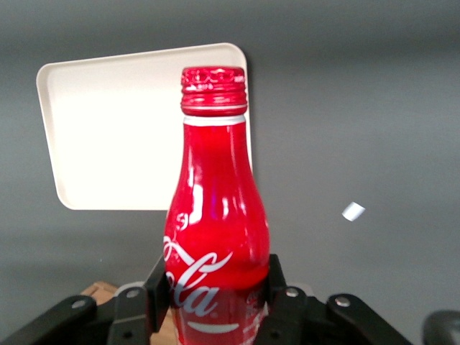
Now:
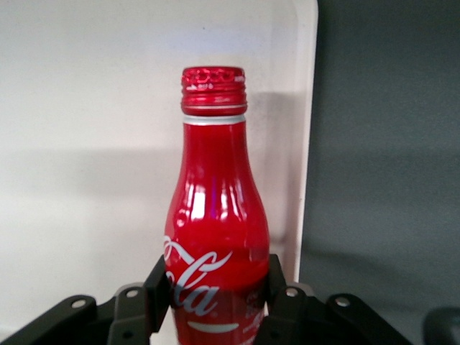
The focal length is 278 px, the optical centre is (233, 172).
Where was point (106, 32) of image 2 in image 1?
[165, 74]
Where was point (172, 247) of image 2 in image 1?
moved
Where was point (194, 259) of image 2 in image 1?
moved
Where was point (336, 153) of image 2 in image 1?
[258, 112]
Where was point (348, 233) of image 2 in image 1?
[267, 143]
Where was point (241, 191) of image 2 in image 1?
moved
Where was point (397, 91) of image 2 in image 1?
[277, 87]
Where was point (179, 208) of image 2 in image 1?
moved
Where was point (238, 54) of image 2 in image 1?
hidden
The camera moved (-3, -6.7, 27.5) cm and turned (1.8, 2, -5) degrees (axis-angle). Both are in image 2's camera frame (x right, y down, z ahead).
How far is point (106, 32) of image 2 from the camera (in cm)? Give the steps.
Same point in image 1: (165, 74)
Lens distortion: small
With the camera's turn undone = (165, 74) rotated by (-1.8, -2, 5) degrees = (164, 77)
Parallax in x = 164 - 106 = 58 px
Pixels from centre = 164 - 233 = -69 px
Depth = (focal length * move right - pixels from centre * move ahead) / parallax = (278 * (-3) - (-69) * 27.5) / 58 = (-834 - (-1897.5)) / 58 = 1063.5 / 58 = 18.3 cm
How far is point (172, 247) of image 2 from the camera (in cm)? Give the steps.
Same point in image 1: it moved, so can't triangulate
Depth: about 12.1 cm
